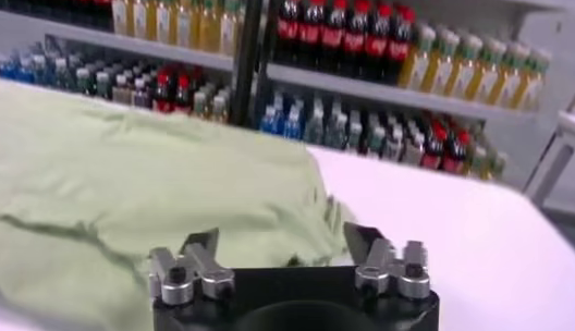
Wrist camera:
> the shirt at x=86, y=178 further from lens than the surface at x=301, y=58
no
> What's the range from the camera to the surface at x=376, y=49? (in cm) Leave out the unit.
114.4
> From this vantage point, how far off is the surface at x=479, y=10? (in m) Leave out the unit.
1.368
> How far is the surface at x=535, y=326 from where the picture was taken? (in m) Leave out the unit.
0.308
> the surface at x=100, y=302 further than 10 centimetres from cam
yes
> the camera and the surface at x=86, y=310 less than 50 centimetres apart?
yes
